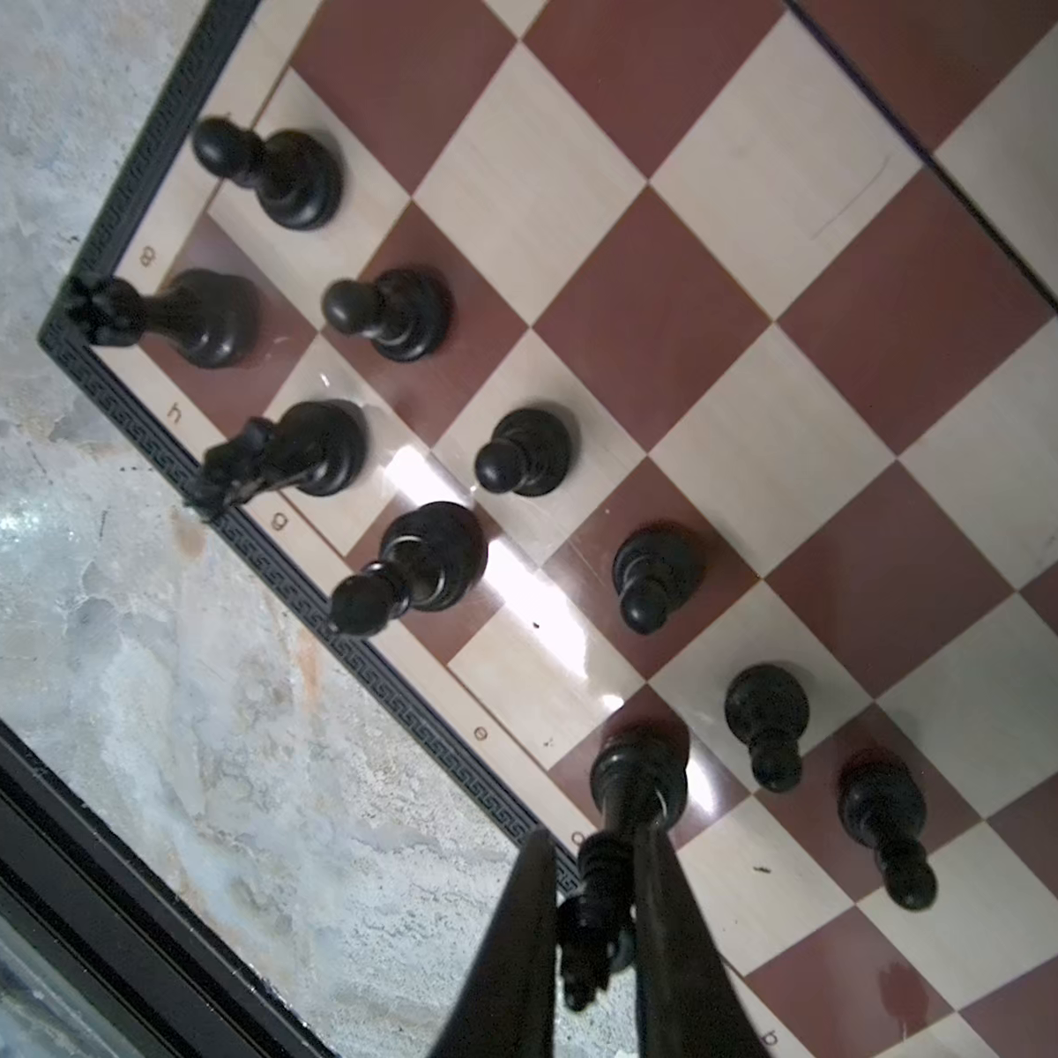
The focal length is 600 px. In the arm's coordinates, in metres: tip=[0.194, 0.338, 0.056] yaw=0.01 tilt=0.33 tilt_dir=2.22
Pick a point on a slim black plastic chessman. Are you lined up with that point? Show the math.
Slim black plastic chessman: pixel (301, 453)
Going straight down, the gripper lands at: (584, 862)
Gap right in the picture: about -0.055 m
Gap up in the picture: about 0.058 m
Picture right, in the arm's axes = (cos(yaw), sin(yaw)) = (cos(0.01), sin(0.01)) = (1.000, 0.010)
Picture up, in the arm's axes = (-sin(yaw), cos(yaw)) = (-0.010, 1.000)
Move = gap right * picture right + gap up * picture up = -0.055 * (1.000, 0.010) + 0.058 * (-0.010, 1.000) = (-0.056, 0.057) m
Goal = tip + move = (0.194, 0.338) + (-0.056, 0.057) = (0.138, 0.395) m
Distance to move = sqrt((-0.056)^2 + 0.057^2) = 0.080 m
Lined up (within 0.02 m)? 0.080 >= 0.02, so no
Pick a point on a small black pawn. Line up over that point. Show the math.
Small black pawn: pixel (283, 167)
Going straight down, the gripper lands at: (584, 862)
Gap right in the picture: about -0.057 m
Gap up in the picture: about 0.104 m
Picture right, in the arm's axes = (cos(yaw), sin(yaw)) = (cos(0.01), sin(0.01)) = (1.000, 0.010)
Picture up, in the arm's axes = (-sin(yaw), cos(yaw)) = (-0.010, 1.000)
Move = gap right * picture right + gap up * picture up = -0.057 * (1.000, 0.010) + 0.104 * (-0.010, 1.000) = (-0.058, 0.103) m
Goal = tip + move = (0.194, 0.338) + (-0.058, 0.103) = (0.136, 0.441) m
Distance to move = sqrt((-0.058)^2 + 0.103^2) = 0.118 m
Lined up before moving (within 0.02 m)? 0.118 >= 0.02, so no
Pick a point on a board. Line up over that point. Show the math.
Board: pixel (948, 310)
Going straight down, the gripper lands at: (584, 862)
Gap right in the picture: about 0.054 m
Gap up in the picture: about 0.080 m
Picture right, in the arm's axes = (cos(yaw), sin(yaw)) = (cos(0.01), sin(0.01)) = (1.000, 0.010)
Picture up, in the arm's axes = (-sin(yaw), cos(yaw)) = (-0.010, 1.000)
Move = gap right * picture right + gap up * picture up = 0.054 * (1.000, 0.010) + 0.080 * (-0.010, 1.000) = (0.053, 0.081) m
Goal = tip + move = (0.194, 0.338) + (0.053, 0.081) = (0.247, 0.419) m
Distance to move = sqrt(0.053^2 + 0.081^2) = 0.097 m
Lined up before moving (within 0.02 m)? 0.097 >= 0.02, so no
